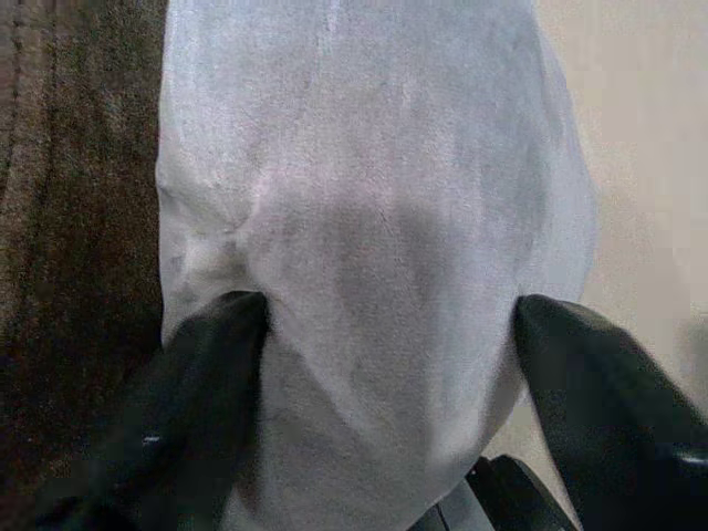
Between the point at (240,198) and the pillow at (364,222), how far is it?
I'd say 2.4 cm.
How far is the pillow at (364,222) from me, looking through this camera?
8.0 cm, roughly.
Which of the point at (457,428) and the point at (204,407) is at the greater distance from the camera?
That's the point at (457,428).
How far away does the point at (259,500) sit from the point where this was shot?
9.0 cm or so.
